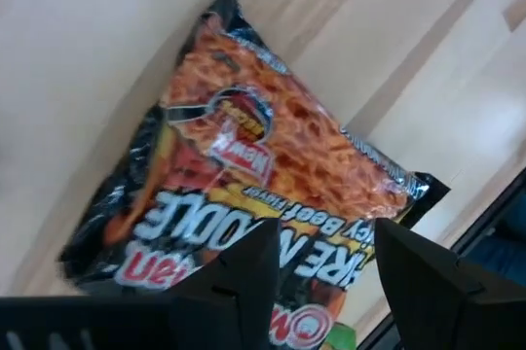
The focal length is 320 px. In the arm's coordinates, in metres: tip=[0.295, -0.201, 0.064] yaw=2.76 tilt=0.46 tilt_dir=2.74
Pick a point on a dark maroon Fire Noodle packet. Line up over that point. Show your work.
Dark maroon Fire Noodle packet: at (246, 165)
Going straight down, the gripper lands at: (294, 203)
Gap right in the image ~ -0.018 m
Gap up in the image ~ 0.019 m
Image right, in the arm's axes = (cos(yaw), sin(yaw)) = (cos(2.76), sin(2.76)) = (-0.928, 0.372)
Image up, in the arm's axes = (-sin(yaw), cos(yaw)) = (-0.372, -0.928)
Move = gap right * image right + gap up * image up = -0.018 * (-0.928, 0.372) + 0.019 * (-0.372, -0.928) = (0.010, -0.024) m
Goal = tip + move = (0.295, -0.201) + (0.010, -0.024) = (0.305, -0.225) m
Length of the move = sqrt(0.010**2 + (-0.024)**2) = 0.026 m
Lined up already (within 0.02 m)? 0.026 >= 0.02, so no
